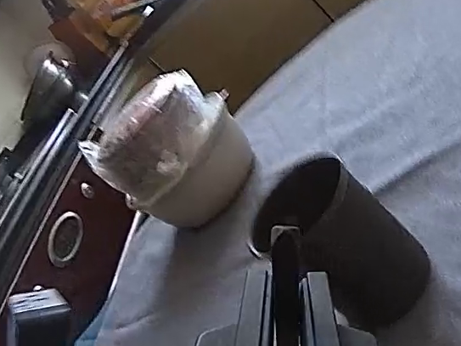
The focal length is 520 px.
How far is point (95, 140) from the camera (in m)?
1.003
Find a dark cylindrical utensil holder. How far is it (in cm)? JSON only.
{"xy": [377, 268], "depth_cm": 31.7}
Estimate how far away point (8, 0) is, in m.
1.777
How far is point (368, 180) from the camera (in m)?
0.464
